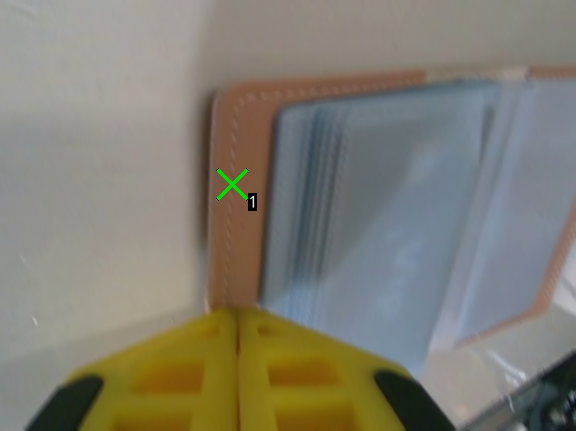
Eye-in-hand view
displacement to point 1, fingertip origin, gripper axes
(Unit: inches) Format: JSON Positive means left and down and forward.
{"left_in": 0.1, "down_in": -1.3, "forward_in": 0.1}
